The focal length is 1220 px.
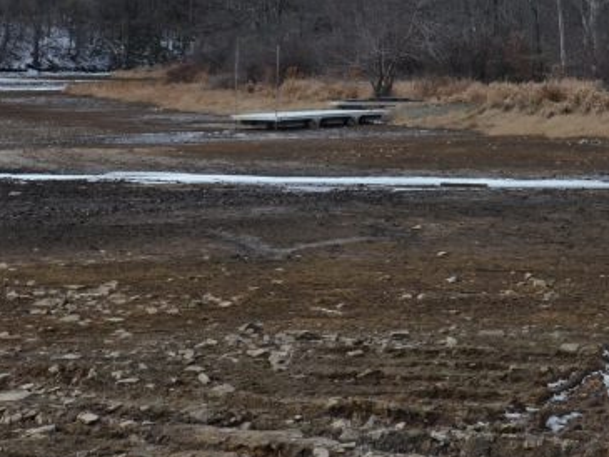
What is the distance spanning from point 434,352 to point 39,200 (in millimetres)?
8944

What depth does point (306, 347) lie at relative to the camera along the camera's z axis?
7.63 m

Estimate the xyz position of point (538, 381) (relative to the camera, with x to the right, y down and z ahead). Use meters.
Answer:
(1.31, 0.85, 6.82)

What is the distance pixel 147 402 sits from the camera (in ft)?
21.7

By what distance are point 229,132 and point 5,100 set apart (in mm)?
18690

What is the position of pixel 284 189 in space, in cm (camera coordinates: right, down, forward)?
(-26, -53, 1634)

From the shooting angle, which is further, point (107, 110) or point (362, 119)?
point (107, 110)

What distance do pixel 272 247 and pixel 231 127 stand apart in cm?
1988

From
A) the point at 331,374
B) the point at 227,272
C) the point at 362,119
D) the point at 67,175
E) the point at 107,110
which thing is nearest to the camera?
the point at 331,374

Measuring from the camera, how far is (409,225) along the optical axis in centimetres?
1290

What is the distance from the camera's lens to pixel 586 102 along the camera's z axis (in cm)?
2832

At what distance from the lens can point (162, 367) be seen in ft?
23.8

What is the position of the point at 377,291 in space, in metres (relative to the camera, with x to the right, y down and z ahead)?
(0.56, 0.47, 9.33)

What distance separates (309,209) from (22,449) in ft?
28.1

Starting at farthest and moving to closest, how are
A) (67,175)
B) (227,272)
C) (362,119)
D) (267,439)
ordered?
(362,119), (67,175), (227,272), (267,439)

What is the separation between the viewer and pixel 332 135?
88.6ft

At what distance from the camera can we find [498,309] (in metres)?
8.66

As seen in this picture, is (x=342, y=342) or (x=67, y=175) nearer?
(x=342, y=342)

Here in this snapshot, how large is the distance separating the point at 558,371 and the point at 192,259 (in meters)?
4.63

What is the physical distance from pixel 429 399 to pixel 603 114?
21.8 m

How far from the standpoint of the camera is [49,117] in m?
35.0

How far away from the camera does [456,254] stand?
11032 mm

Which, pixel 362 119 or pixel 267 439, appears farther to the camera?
pixel 362 119
